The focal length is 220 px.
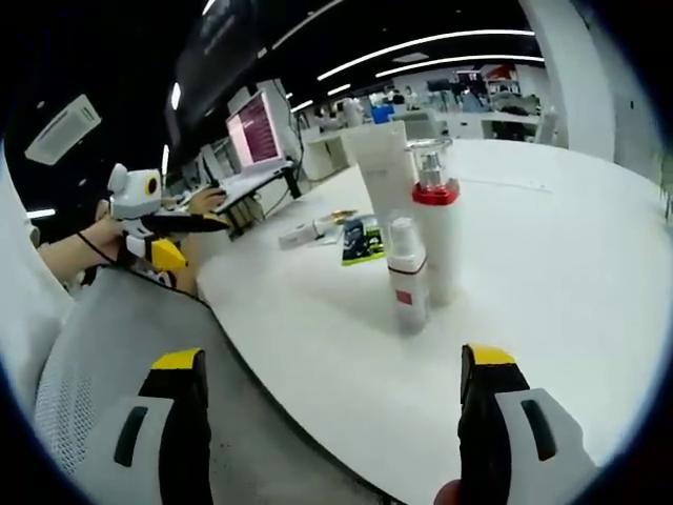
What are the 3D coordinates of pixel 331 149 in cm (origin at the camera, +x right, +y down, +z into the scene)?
(-1.5, -174.8, 346.4)

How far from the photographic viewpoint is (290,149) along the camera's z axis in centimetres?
60.7

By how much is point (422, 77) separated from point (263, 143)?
17.985 ft

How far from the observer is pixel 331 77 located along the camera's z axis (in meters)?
4.056

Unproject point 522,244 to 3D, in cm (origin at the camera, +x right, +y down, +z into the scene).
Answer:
(27.7, -1.4, 23.8)

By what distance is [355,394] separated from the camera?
0.577 feet

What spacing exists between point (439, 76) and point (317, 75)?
2.857 metres

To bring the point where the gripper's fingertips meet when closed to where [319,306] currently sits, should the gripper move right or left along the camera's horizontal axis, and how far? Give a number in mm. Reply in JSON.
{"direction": "left", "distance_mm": 29}

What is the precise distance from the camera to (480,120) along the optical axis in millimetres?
1550

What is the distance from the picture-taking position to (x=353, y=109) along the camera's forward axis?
3.780 meters

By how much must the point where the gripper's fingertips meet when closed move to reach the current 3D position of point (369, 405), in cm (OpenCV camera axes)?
(2.1, 7.8, 3.4)

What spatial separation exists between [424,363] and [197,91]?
39.30 inches

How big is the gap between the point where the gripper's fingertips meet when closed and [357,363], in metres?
0.094

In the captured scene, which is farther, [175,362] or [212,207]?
[212,207]

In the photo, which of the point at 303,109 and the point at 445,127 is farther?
the point at 303,109

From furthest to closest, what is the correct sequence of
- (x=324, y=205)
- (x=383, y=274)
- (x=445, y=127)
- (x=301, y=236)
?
1. (x=445, y=127)
2. (x=324, y=205)
3. (x=301, y=236)
4. (x=383, y=274)

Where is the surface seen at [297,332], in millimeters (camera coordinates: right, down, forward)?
(-44, 98, 264)

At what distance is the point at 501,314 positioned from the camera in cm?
18.0

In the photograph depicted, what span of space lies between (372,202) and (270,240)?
35.9 cm

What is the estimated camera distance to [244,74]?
41.3 centimetres

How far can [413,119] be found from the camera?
1.711 meters

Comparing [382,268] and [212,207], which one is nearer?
[382,268]

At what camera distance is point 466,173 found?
499mm

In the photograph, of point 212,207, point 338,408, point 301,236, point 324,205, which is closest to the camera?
point 338,408

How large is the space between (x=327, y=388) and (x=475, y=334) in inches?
6.15

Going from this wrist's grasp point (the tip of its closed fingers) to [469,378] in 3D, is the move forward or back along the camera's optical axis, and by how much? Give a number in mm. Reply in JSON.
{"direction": "back", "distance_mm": 58}

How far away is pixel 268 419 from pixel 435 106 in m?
5.846
